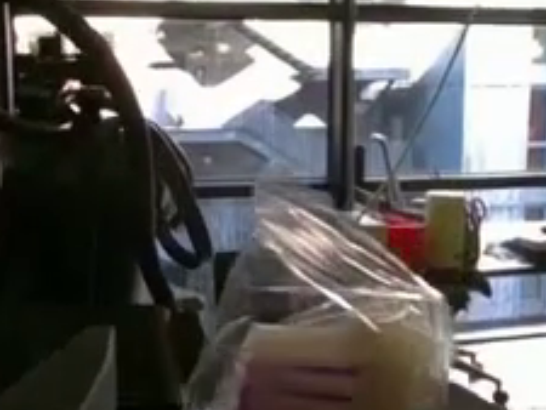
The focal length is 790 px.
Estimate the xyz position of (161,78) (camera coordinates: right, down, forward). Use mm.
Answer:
(-504, -561, 3496)

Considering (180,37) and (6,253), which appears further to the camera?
(180,37)

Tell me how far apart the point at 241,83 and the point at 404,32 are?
31.56 inches

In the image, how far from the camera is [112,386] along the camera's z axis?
9.2cm

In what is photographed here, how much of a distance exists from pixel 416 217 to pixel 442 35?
167.3 cm

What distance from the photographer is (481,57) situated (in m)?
3.931

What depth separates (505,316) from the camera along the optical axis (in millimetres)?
4097

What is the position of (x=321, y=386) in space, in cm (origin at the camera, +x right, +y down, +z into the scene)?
(0.5, 1.9, 8.3)

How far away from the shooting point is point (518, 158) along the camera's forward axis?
13.312 feet

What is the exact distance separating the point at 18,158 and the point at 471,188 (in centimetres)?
386.8

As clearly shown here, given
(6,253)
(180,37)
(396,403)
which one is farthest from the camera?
(180,37)

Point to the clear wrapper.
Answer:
(316, 377)

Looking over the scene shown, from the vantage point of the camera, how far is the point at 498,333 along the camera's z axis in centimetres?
409.6

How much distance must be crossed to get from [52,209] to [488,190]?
3929mm

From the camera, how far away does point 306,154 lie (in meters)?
3.705

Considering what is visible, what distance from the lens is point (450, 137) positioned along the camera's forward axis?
3922 mm

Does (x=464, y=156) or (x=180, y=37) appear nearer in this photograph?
(x=180, y=37)

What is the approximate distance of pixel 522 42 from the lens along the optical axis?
399.4 cm
